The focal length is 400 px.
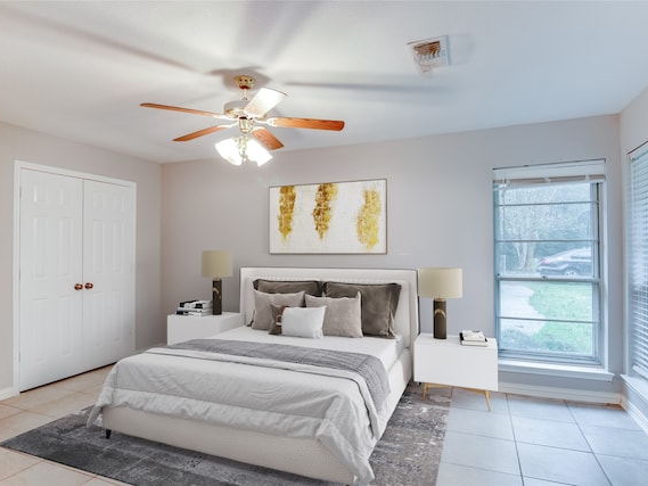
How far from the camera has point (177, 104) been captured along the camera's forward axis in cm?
313

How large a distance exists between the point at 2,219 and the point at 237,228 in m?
2.29

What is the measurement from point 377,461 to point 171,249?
3.82m

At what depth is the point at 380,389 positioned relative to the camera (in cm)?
263

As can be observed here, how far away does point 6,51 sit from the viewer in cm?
227

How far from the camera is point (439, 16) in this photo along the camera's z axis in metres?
2.00

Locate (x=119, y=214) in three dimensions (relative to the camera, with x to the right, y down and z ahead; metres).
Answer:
(-2.44, -0.34, 4.62)

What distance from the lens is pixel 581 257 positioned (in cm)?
367

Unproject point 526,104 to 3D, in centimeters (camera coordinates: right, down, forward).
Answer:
(162, -111, 322)

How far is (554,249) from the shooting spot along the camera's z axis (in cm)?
374

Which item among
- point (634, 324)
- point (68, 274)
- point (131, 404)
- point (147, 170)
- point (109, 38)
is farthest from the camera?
point (147, 170)

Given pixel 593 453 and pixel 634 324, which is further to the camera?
pixel 634 324

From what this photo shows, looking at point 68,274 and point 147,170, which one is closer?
point 68,274

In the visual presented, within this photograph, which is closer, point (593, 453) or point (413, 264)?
point (593, 453)

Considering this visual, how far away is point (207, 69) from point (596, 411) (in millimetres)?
3945

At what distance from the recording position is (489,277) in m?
3.82

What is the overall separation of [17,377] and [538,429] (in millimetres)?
4459

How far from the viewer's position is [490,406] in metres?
3.36

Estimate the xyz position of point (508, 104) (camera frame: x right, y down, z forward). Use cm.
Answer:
(148, -111, 322)

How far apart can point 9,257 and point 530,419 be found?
184 inches

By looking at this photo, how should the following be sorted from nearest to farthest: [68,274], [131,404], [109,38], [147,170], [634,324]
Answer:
[109,38] < [131,404] < [634,324] < [68,274] < [147,170]

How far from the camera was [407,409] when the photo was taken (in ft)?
10.8

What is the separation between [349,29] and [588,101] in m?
2.24
